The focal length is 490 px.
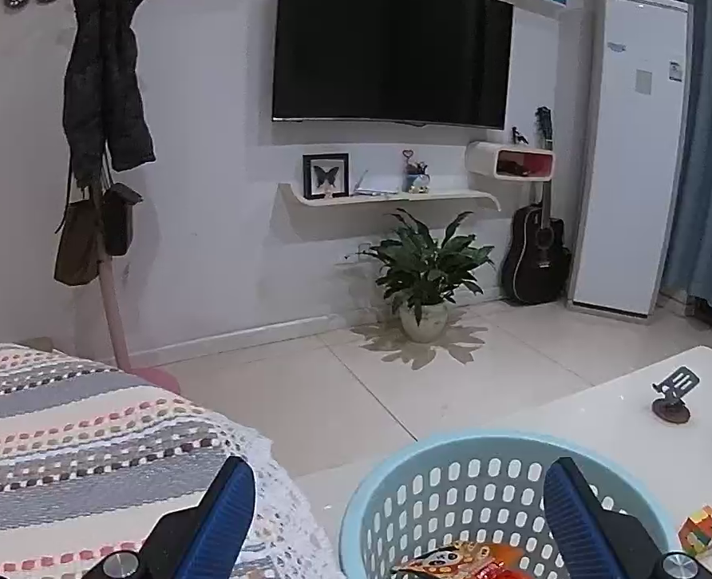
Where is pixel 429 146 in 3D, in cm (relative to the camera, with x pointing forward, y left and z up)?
(208.5, -31.2, 63.2)

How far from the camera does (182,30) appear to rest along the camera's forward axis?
151.0 centimetres

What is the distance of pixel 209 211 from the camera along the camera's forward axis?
69.80 inches

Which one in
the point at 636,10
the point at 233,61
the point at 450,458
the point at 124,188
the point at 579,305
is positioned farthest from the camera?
the point at 579,305

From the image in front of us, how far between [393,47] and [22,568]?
198.2cm

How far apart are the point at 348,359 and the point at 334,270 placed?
0.393m

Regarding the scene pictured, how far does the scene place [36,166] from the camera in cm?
143.6

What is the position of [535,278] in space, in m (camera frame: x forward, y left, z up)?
(2.439, -0.929, 0.071)

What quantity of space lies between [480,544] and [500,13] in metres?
2.206

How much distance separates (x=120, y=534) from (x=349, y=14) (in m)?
1.876

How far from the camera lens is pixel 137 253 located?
170.0cm

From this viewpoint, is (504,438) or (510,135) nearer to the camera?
(504,438)

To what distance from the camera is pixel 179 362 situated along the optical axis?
187.2 centimetres

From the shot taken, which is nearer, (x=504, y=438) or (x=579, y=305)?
(x=504, y=438)

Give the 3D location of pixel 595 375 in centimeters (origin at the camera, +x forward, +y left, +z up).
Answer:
(179.9, -96.2, -33.4)

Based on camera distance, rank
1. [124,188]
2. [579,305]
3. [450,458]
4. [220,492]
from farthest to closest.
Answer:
[579,305], [124,188], [450,458], [220,492]

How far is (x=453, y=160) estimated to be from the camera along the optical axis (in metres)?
2.159

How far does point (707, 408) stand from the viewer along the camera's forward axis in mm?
869

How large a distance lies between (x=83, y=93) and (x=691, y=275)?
2856mm

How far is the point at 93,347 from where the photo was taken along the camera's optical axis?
1.720 meters

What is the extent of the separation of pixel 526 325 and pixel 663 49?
157.2 cm

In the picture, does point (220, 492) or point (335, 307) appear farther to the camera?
point (335, 307)

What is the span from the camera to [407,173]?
2.079 m
